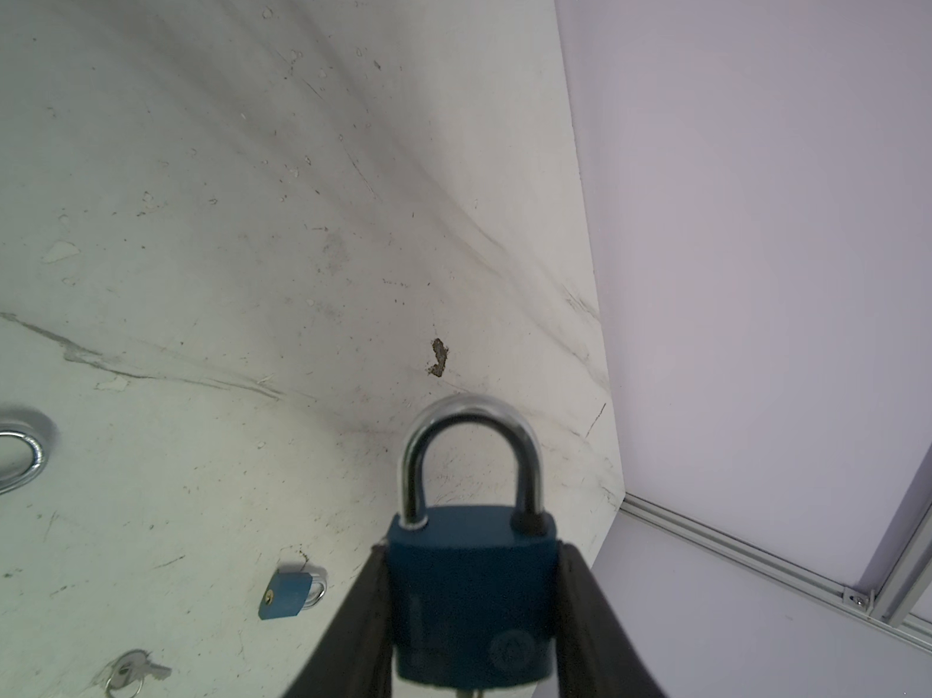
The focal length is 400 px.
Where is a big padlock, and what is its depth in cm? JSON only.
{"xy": [472, 558], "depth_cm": 8.4}
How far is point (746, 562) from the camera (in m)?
0.703
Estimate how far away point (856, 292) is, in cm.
39.0
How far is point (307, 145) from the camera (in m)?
0.228
